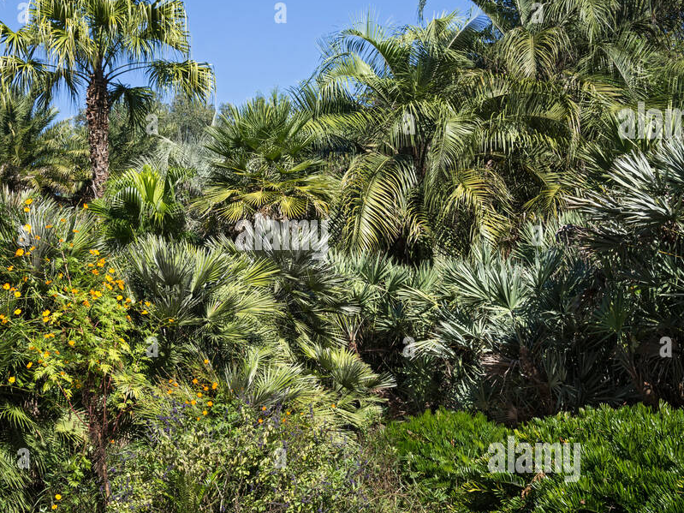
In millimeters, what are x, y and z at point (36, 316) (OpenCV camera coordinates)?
(-3195, 626, 8063)

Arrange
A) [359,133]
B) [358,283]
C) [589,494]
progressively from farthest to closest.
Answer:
[359,133], [358,283], [589,494]

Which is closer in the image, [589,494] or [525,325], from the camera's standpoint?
[589,494]

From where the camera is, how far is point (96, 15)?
11991 mm

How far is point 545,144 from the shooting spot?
1374 cm

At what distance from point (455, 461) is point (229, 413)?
92.0 inches

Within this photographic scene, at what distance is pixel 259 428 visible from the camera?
7.83 metres

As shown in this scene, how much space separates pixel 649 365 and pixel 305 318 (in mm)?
4595

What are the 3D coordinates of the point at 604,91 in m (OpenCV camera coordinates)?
(4.67, -2.95, 14.65)

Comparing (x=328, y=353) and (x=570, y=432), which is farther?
(x=328, y=353)

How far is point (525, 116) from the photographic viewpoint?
13682mm

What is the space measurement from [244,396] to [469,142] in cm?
671

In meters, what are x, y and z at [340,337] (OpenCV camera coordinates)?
(-0.03, 1.18, 11.56)

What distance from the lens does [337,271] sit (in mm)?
11182

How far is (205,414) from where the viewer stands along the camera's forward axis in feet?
26.1

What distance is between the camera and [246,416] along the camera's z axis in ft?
25.9

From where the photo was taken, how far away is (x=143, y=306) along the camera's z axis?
8420 millimetres

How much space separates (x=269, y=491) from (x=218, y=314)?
86.6 inches

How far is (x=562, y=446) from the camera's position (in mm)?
6708

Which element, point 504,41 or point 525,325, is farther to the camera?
point 504,41

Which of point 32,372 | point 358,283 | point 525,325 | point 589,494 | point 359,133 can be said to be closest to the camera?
point 589,494

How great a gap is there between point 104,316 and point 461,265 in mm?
4658

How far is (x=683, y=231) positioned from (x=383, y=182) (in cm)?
627
